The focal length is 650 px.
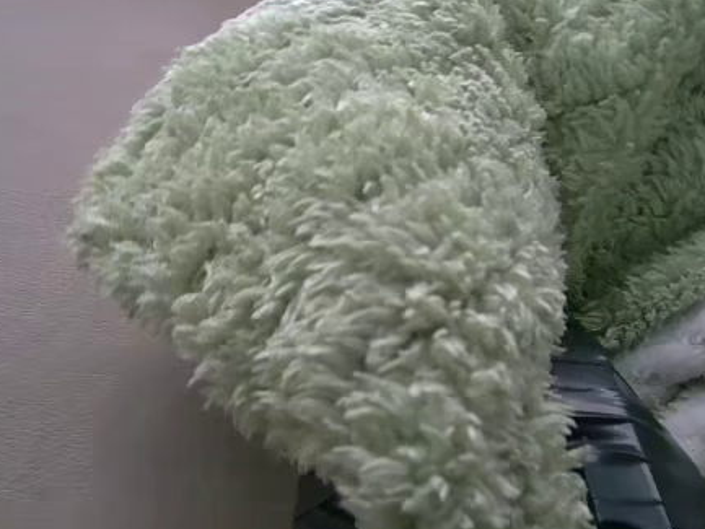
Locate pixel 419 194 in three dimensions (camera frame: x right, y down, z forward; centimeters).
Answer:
(0.6, -0.6, 5.7)

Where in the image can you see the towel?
[424,298]

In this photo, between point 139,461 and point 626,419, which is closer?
point 626,419

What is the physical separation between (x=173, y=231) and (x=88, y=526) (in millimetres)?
58

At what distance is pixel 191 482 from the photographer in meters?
0.10

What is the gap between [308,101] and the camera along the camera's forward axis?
6.2 centimetres

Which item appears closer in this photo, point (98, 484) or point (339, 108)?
point (339, 108)

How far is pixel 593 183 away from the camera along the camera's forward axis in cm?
8.1

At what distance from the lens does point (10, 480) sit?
0.10 m

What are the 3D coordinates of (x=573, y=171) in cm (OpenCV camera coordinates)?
(2.8, -1.2, 8.1)

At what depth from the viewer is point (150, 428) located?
0.10m

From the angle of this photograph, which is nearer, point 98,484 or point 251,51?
point 251,51

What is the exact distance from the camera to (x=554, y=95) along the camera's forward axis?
0.257 ft

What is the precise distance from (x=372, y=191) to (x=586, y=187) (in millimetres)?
38

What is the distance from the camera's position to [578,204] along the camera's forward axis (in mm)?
82

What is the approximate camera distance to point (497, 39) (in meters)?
0.08

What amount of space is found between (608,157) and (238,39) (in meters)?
0.05

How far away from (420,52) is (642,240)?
0.04m
